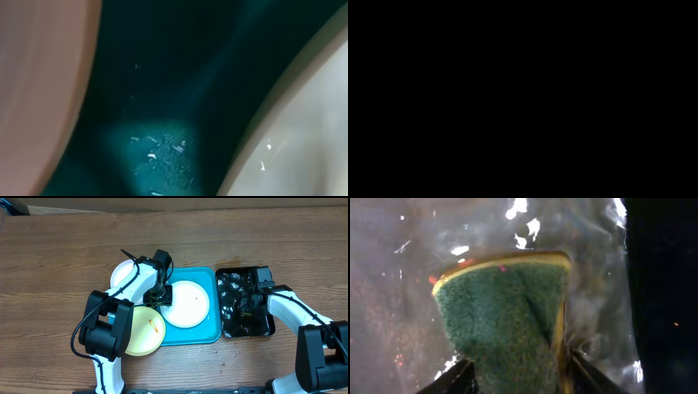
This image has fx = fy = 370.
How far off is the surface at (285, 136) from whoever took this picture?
Approx. 84 millimetres.
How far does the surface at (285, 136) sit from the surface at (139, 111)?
Approx. 34 millimetres.
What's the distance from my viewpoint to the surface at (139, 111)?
Approx. 82 millimetres.
